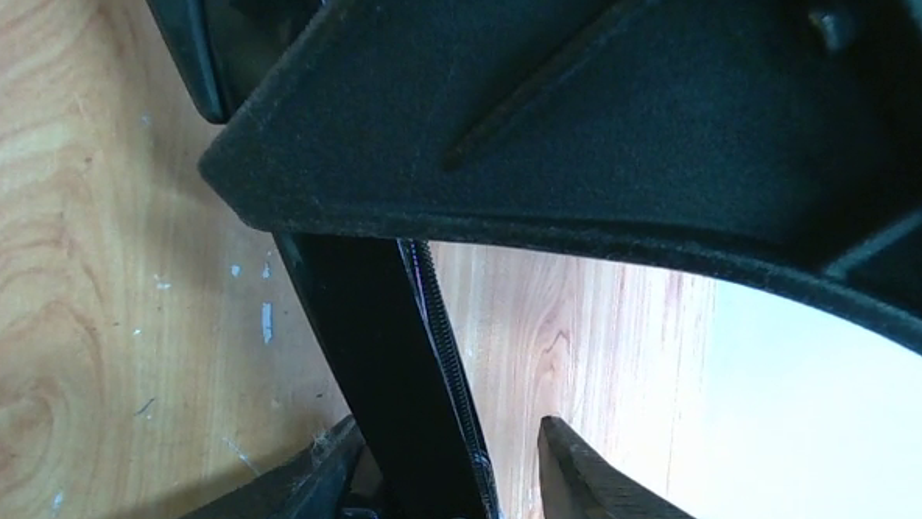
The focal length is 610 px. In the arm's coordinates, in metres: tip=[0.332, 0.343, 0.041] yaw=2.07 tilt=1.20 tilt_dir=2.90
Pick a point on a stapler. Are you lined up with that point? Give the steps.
Stapler: at (407, 402)
Spot straight below the gripper: (371, 419)
Gap right in the image ≈ -0.042 m (as if seen from straight overhead; perspective puts the point's pixel right of the landing spot)
Gap up in the image ≈ 0.016 m
Image right, in the arm's axes = (cos(yaw), sin(yaw)) = (cos(2.07), sin(2.07)) = (-0.479, 0.878)
Image up, in the arm's axes = (-sin(yaw), cos(yaw)) = (-0.878, -0.479)
Move = gap right × image right + gap up × image up = -0.042 × (-0.479, 0.878) + 0.016 × (-0.878, -0.479) = (0.006, -0.045) m
New position = tip + move = (0.332, 0.343) + (0.006, -0.045) = (0.338, 0.298) m
Length of the move = √(0.006² + (-0.045)²) = 0.045 m
Lined up (within 0.02 m)? 0.045 ≥ 0.02, so no
